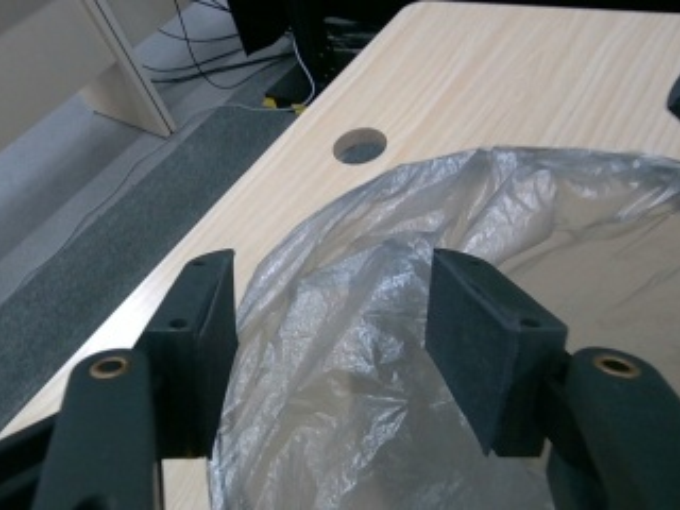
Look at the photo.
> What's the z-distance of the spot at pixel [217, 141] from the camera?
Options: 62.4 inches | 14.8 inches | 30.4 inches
62.4 inches
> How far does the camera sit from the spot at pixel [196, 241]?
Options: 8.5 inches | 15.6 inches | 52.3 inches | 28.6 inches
15.6 inches
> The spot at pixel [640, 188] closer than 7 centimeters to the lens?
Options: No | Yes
No
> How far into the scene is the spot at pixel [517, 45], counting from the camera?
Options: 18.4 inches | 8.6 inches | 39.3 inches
18.4 inches
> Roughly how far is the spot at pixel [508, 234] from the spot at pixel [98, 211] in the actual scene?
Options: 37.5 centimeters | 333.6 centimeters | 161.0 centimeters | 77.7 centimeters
161.0 centimeters
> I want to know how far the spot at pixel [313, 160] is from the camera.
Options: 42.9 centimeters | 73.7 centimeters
42.9 centimeters
